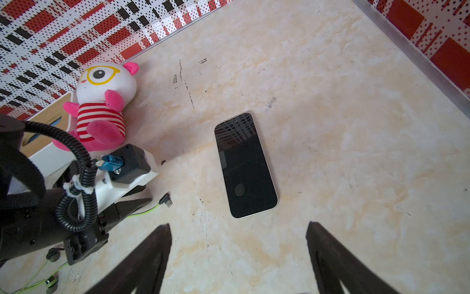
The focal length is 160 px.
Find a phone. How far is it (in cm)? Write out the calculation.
Location: (250, 189)
Edges: (228, 119), (256, 213)
Apparent size = sqrt((256 - 228)^2 + (213 - 119)^2) = 98 px
Real size ≈ 15.1 cm
Distance from the camera = focal length * real size / apparent size = 160 * 15.1 / 98 = 24.7 cm
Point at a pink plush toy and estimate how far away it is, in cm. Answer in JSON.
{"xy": [106, 88], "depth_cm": 33.1}
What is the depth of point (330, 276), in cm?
7.9
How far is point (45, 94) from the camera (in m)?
0.532
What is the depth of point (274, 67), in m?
0.312
